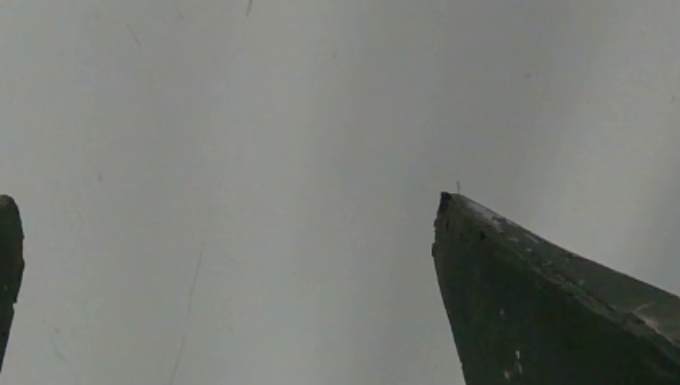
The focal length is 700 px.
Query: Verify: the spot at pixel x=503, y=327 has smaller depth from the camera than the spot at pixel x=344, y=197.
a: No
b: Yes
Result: b
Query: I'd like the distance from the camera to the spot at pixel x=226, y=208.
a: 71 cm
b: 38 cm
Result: b
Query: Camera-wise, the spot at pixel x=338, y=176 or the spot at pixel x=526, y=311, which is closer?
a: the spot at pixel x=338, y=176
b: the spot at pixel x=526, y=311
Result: b
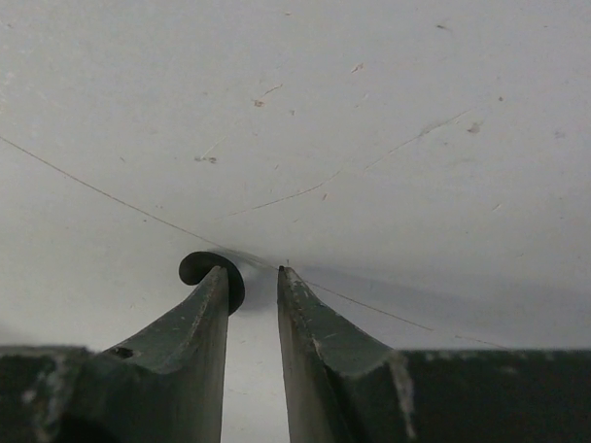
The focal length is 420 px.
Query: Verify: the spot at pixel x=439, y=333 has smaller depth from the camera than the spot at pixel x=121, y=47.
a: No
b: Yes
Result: a
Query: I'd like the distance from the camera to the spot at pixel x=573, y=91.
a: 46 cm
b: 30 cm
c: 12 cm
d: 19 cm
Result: c
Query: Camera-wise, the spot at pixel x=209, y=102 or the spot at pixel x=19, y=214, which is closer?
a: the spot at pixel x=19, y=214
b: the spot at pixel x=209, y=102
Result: b
